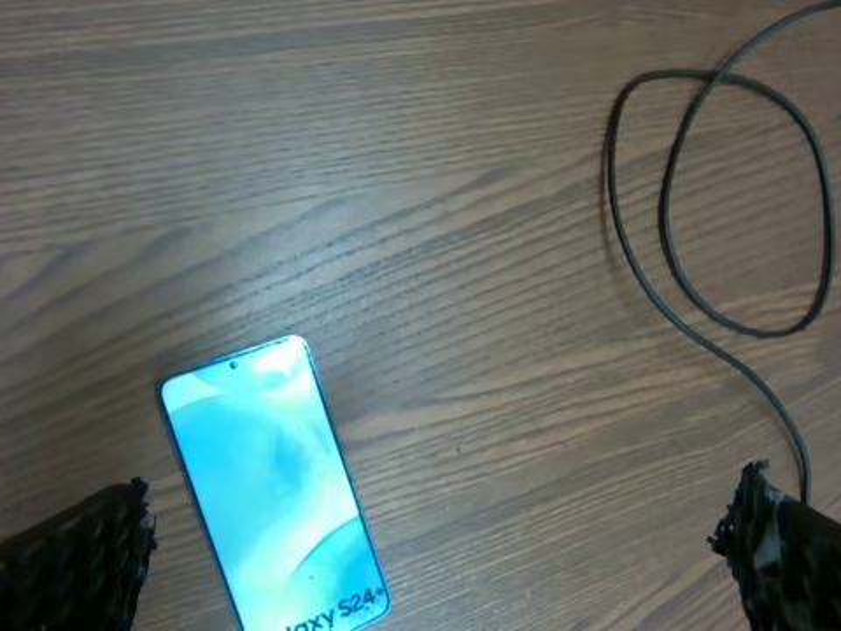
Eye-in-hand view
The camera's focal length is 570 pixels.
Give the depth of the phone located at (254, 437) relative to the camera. 0.284 m
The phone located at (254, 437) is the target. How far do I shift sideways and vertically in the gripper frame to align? left by 0.083 m, down by 0.107 m
